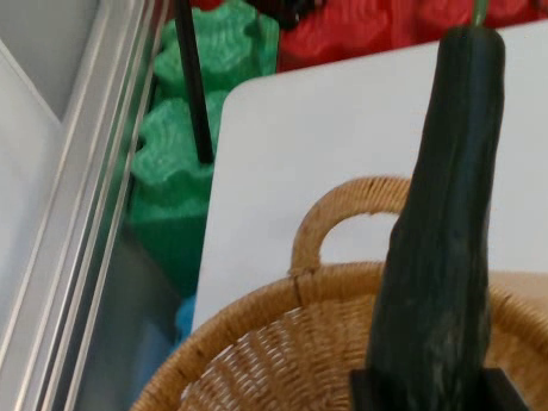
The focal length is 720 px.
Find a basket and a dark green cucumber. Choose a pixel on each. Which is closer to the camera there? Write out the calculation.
Basket: at (265, 368), depth: about 44.7 cm
Dark green cucumber: at (431, 321), depth: about 17.1 cm
Comparison: 17.1 < 44.7
Closer to the camera: dark green cucumber
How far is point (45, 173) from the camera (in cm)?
74.8
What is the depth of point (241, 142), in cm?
64.9
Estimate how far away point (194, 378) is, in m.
0.421
